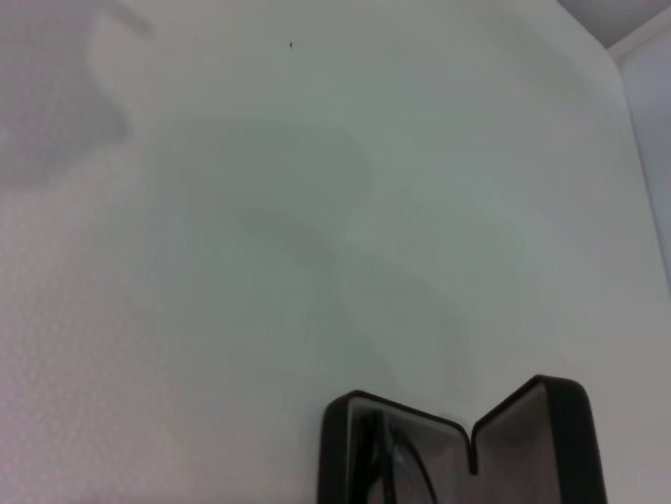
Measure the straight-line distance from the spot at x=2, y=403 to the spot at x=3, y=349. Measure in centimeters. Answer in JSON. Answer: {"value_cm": 1.4}
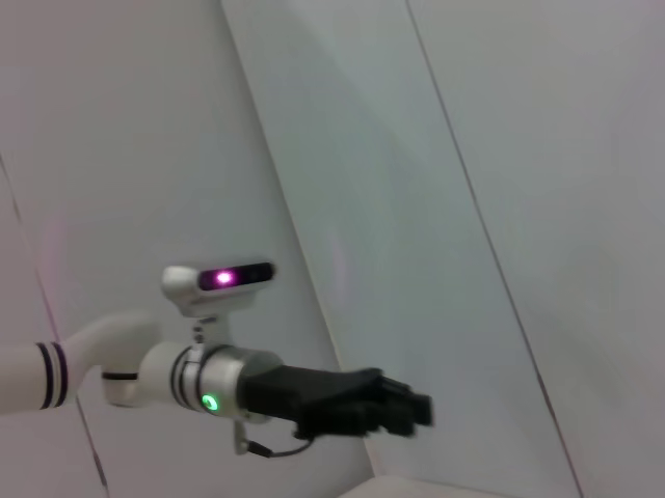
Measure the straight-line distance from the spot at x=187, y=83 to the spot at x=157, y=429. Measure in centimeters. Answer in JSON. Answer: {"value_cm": 49.0}
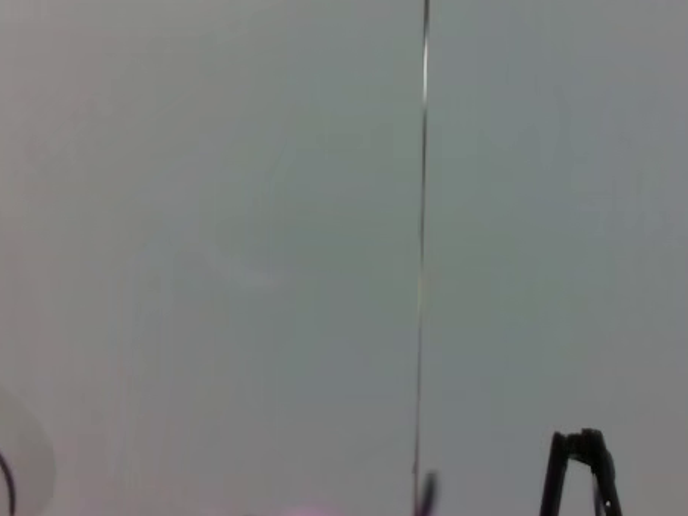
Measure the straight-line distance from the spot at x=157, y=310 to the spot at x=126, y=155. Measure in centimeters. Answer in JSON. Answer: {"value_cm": 12.5}
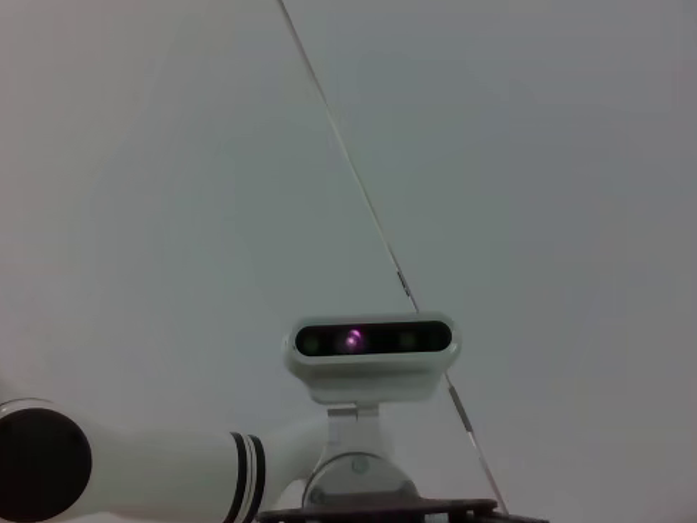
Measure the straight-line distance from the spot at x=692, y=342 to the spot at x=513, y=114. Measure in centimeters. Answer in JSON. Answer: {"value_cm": 24.2}
